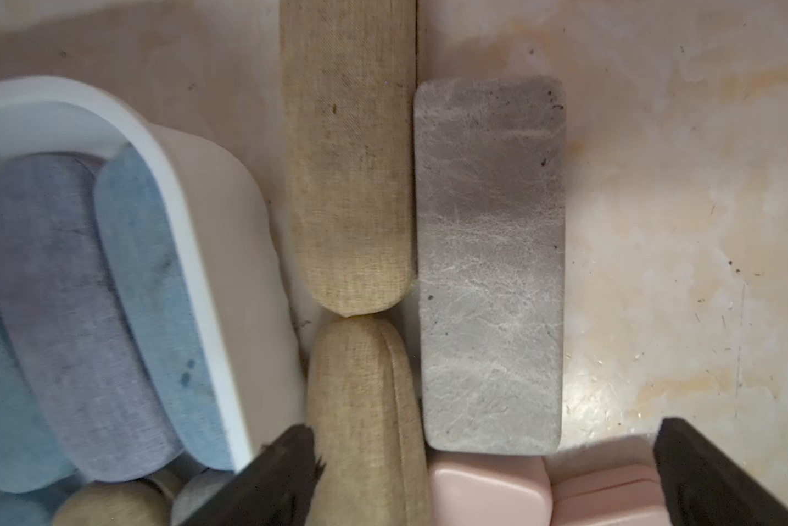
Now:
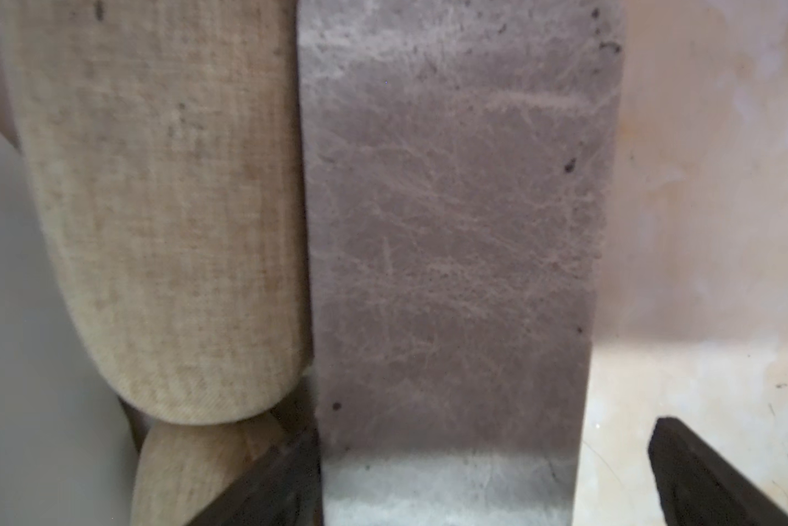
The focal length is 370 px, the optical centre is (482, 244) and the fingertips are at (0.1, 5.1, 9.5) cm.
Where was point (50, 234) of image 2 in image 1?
[297, 212]
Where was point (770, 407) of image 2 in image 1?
[696, 316]
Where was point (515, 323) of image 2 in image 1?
[522, 245]
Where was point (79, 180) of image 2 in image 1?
[317, 183]
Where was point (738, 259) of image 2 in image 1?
[660, 218]
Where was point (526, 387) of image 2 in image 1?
[530, 280]
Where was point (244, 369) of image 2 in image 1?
[385, 276]
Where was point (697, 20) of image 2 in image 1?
[617, 84]
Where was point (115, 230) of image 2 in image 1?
[330, 206]
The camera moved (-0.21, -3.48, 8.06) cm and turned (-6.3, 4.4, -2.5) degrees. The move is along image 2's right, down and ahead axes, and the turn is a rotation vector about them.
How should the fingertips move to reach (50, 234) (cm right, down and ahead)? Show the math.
Same point in image 1: (297, 212)
Lens distortion: small
Without the rotation = (297, 212) rotated by (6.3, -4.4, 2.5) degrees = (259, 159)
Parallax in x = 259 - 50 = 209 px
Pixels from centre = 259 - 482 = -223 px
Depth = (focal length · move right - pixels from centre · move ahead) / parallax = (370 · (-0.21) - (-223) · 8.06) / 209 = (-77.7 - (-1797.38)) / 209 = 1719.68 / 209 = 8.2 cm
Right of the camera = (x - centre x) · depth / focal length = (50 - 482) · 8.2 / 370 = -9.6 cm
Down from the camera = (y - centre y) · depth / focal length = (234 - 244) · 8.2 / 370 = -0.2 cm
From the fingertips = (right, down, depth) - fingertips = (-9.6, -0.2, 8.2) - (0.1, 5.1, 9.5) = (-9.7, -5.3, -1.3) cm
Between the fingers? no
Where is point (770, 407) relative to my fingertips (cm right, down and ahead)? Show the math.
Same point in image 1: (696, 316)
Lens distortion: small
Without the rotation = (696, 316) rotated by (6.3, -4.4, 2.5) degrees = (654, 281)
Parallax in y = 281 - 407 = -126 px
Pixels from centre = 281 - 244 = 37 px
Depth = (focal length · move down - pixels from centre · move ahead) / parallax = (370 · (-3.48) - 37 · 8.06) / (-126) = (-1287.6 - 298.22) / (-126) = -1585.82 / (-126) = 12.6 cm
Right of the camera ≈ 9.8 cm
Down from the camera ≈ 5.2 cm
From the fingertips = (right, down, depth) - fingertips = (9.8, 5.2, 12.6) - (0.1, 5.1, 9.5) = (9.7, 0.1, 3.1) cm
Between the fingers? no
